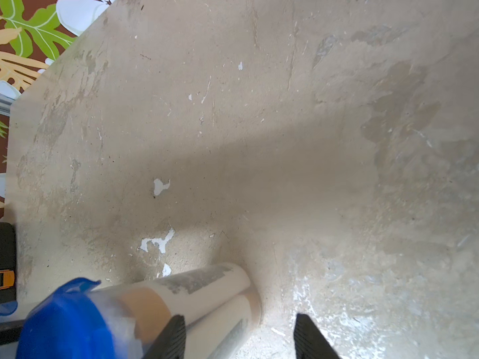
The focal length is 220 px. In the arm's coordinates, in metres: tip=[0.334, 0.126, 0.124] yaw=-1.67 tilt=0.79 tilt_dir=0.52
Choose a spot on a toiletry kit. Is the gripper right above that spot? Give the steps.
Toiletry kit: at (196, 287)
Going straight down, the gripper lands at: (306, 282)
Offset right in the image ≈ -0.056 m
Offset up in the image ≈ 0.004 m
Image right, in the arm's axes = (cos(yaw), sin(yaw)) = (cos(-1.67), sin(-1.67)) = (-0.099, -0.995)
Image up, in the arm's axes = (-sin(yaw), cos(yaw)) = (0.995, -0.099)
Move = offset right × image right + offset up × image up = -0.056 × (-0.099, -0.995) + 0.004 × (0.995, -0.099) = (0.010, 0.055) m
New position = tip + move = (0.334, 0.126) + (0.010, 0.055) = (0.344, 0.181) m
Distance to move = √(0.010² + 0.055²) = 0.056 m
Lined up (within 0.02 m)? 0.056 ≥ 0.02, so no
